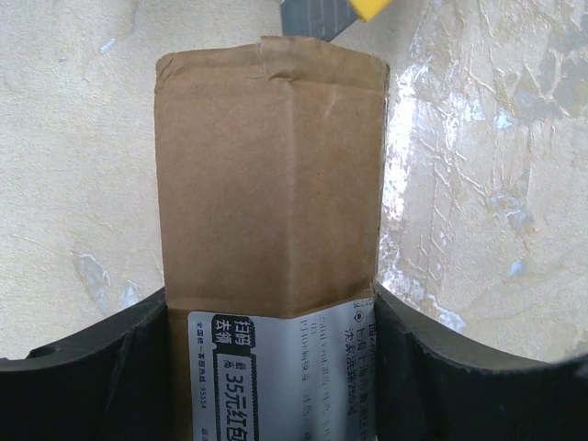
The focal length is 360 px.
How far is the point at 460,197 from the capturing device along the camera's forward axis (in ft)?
0.604

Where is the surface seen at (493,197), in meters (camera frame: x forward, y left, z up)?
(0.185, -0.101, 0.014)

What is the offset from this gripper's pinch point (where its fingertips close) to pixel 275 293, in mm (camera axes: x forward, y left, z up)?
(-55, -2, 6)

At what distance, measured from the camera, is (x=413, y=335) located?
8.4 centimetres

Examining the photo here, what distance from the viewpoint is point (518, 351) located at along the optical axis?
0.191 meters

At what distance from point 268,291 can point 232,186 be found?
0.096 ft

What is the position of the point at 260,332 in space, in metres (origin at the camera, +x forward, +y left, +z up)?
(0.094, 0.010, -0.029)

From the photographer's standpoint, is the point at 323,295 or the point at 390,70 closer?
the point at 323,295

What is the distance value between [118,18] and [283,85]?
0.445ft

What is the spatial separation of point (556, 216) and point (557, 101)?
0.194ft

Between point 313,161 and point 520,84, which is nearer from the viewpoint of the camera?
point 313,161

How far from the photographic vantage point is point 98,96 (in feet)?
0.578

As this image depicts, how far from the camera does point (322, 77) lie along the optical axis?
95mm

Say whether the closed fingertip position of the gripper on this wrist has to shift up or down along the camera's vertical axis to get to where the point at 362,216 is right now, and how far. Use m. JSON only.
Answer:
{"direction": "up", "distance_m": 0.026}

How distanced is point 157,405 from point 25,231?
139 mm

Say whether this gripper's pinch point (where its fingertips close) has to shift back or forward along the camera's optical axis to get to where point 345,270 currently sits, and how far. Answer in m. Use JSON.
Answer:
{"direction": "back", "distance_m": 0.046}

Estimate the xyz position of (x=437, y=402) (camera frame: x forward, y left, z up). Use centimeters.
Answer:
(6.5, -2.5, -3.3)

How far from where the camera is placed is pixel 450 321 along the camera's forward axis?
0.189 m

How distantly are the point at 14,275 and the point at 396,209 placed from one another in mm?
199

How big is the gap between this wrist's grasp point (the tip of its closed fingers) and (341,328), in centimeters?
5.0

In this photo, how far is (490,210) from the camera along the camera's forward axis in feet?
0.607

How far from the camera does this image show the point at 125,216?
181 mm

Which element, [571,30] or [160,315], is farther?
[571,30]

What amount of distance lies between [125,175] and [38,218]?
0.050 meters

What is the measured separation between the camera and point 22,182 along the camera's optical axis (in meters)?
0.178
